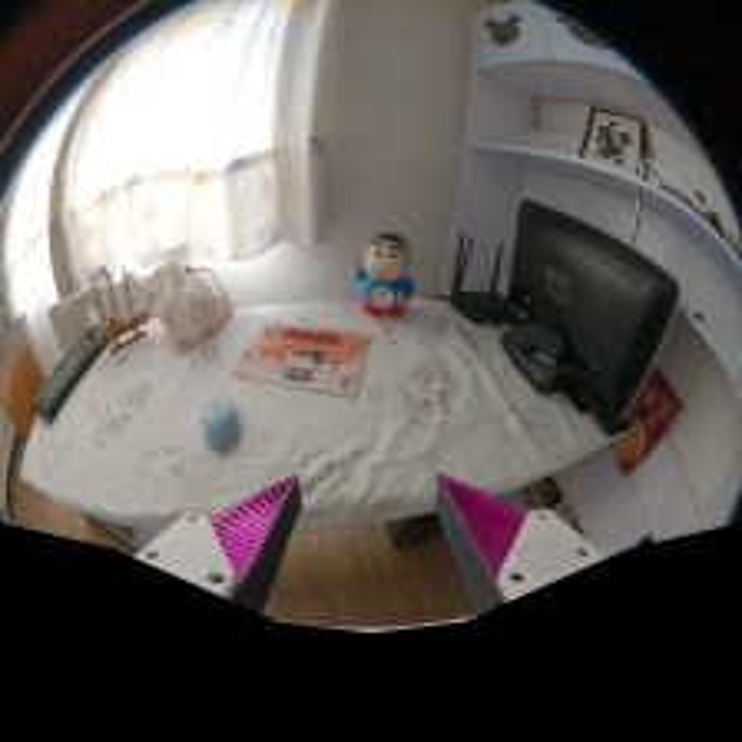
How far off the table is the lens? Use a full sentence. The camera is 379 millimeters above the table.
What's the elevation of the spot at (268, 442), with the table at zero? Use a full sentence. Relative to the table, the height of the spot at (268, 442) is 0 millimeters.
